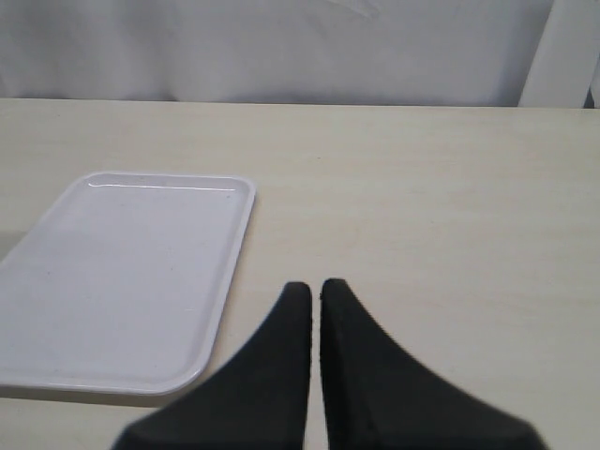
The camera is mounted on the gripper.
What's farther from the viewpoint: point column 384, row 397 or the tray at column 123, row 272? Looks like the tray at column 123, row 272.
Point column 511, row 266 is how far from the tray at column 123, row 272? Roughly 326mm in a straight line.
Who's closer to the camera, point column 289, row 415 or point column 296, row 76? Point column 289, row 415 is nearer.
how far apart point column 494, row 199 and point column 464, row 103 The distance is about 229mm.
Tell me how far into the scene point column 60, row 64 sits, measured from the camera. The depth is 664mm.
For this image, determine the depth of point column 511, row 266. 390mm.
